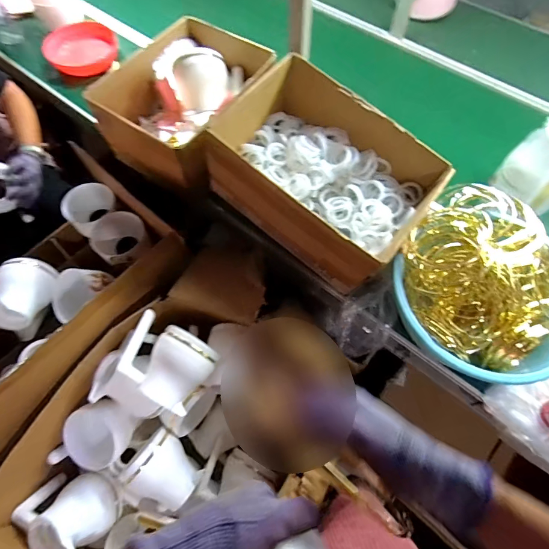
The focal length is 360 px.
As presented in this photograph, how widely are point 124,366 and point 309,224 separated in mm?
478

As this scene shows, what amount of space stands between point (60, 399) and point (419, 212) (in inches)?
34.84

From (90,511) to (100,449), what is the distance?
0.130 meters

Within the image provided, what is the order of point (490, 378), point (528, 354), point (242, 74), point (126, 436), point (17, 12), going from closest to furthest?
point (490, 378) → point (528, 354) → point (126, 436) → point (242, 74) → point (17, 12)

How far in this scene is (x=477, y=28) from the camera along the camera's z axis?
4.254 ft

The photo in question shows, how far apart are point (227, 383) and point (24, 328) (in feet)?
1.712

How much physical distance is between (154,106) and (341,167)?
0.583 meters

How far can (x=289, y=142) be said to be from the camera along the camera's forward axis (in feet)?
2.809

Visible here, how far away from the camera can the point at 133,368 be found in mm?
755

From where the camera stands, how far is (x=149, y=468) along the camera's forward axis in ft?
2.565

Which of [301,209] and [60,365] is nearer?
[301,209]

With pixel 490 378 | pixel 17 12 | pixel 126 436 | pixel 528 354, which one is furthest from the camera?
pixel 17 12

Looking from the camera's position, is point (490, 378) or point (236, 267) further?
point (236, 267)

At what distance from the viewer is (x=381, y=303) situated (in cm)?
84.1

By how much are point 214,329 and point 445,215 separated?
590mm

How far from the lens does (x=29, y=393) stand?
74.7cm

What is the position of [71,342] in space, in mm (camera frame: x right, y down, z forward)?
(-434, 146, 768)

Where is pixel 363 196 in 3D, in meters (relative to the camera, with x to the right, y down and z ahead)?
(0.206, -0.181, 0.832)

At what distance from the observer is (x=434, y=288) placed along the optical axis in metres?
0.696

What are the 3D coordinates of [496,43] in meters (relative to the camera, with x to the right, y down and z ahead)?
(0.801, -0.835, 1.296)

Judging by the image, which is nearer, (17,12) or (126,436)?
(126,436)

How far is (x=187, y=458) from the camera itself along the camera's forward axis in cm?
84.4

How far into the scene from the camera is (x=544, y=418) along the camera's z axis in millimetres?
718
